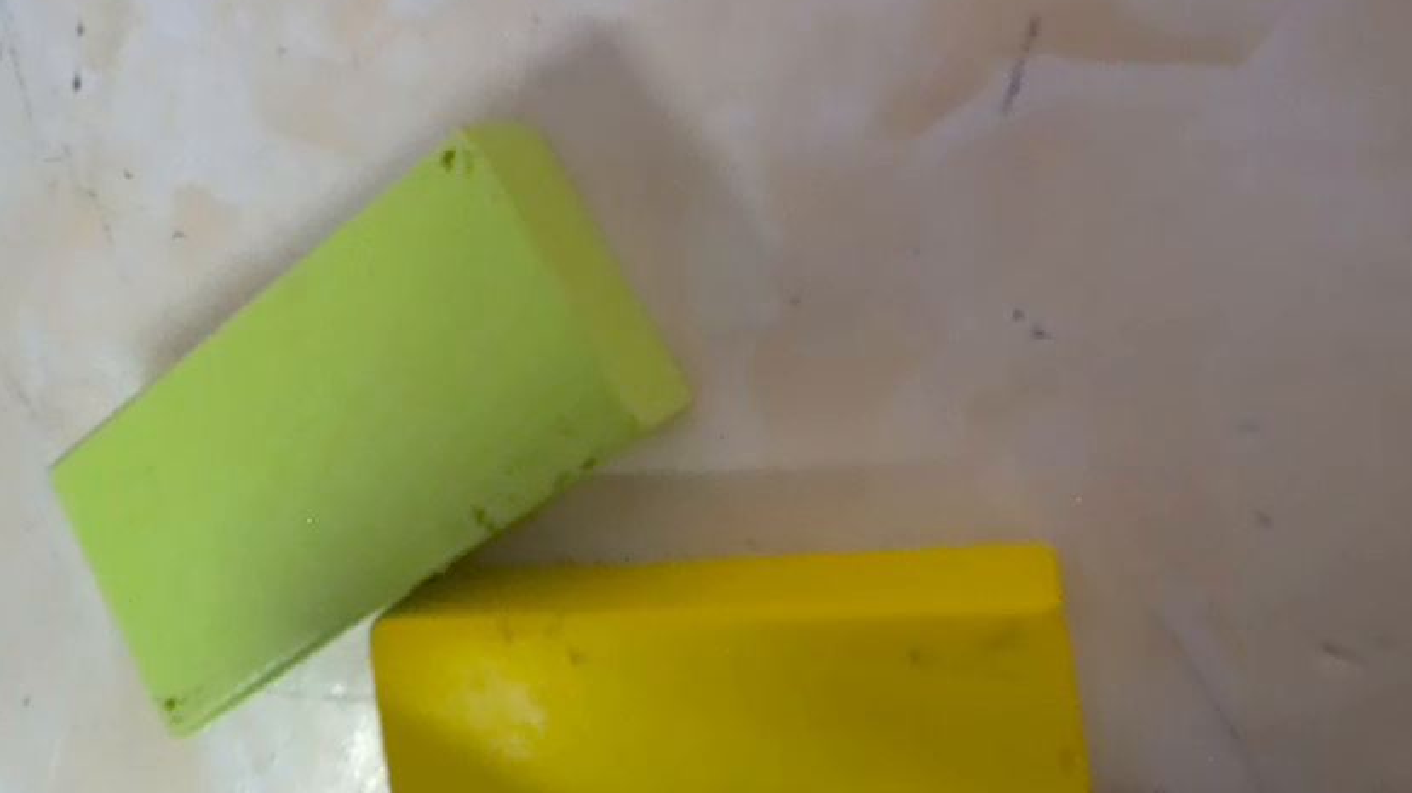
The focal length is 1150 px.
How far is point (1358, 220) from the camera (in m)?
0.090
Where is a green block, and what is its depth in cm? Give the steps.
Position in the image: (436, 370)
Edge pixels: (263, 294), (444, 565)
Size in pixels = √((444 - 263)² + (565 - 294)²) = 326 px
Physical size ≈ 3.0 cm
Distance from the camera = focal length · physical size / size in pixels = 1150 · 3.0 / 326 = 10.6 cm
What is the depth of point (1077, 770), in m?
0.085
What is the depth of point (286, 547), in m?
0.111
